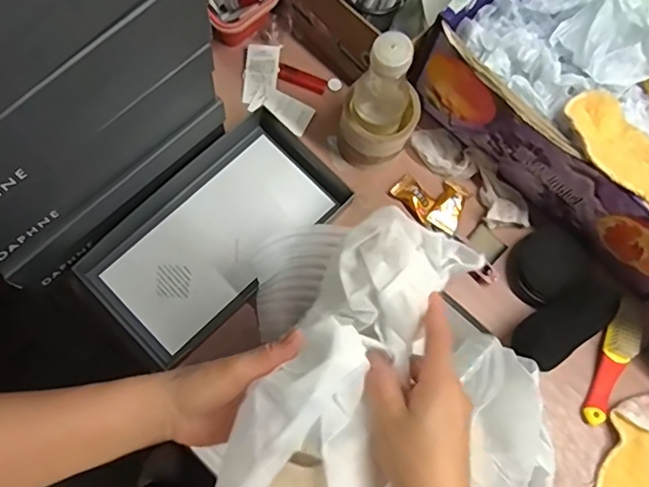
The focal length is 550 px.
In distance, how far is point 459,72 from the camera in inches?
25.10

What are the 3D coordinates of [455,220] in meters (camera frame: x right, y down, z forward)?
(0.159, -0.027, 0.686)

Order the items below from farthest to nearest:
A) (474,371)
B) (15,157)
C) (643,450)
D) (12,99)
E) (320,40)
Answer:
1. (320,40)
2. (643,450)
3. (474,371)
4. (15,157)
5. (12,99)

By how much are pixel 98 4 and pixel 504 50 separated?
414 millimetres

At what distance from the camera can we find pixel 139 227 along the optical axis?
0.649 m

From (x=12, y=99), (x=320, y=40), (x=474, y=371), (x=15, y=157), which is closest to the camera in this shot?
(x=12, y=99)

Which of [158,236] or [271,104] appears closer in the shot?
[158,236]

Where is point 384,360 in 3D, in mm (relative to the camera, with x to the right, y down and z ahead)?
(43, 85, 393)

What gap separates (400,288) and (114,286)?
0.400m

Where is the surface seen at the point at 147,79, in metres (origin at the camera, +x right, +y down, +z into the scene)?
(-0.161, -0.147, 0.492)

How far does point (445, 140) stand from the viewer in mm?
735

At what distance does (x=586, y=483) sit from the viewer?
62.7cm

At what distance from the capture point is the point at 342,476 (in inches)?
13.57

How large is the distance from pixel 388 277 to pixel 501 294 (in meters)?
0.332

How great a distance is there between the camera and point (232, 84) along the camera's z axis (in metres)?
0.722

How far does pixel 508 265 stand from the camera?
68.3 cm

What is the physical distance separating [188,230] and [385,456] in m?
0.411

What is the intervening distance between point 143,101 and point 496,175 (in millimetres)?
435

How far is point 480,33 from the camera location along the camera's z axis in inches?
24.17

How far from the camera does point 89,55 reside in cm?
41.1

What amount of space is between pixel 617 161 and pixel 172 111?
457 millimetres

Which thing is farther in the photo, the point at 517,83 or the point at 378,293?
the point at 517,83
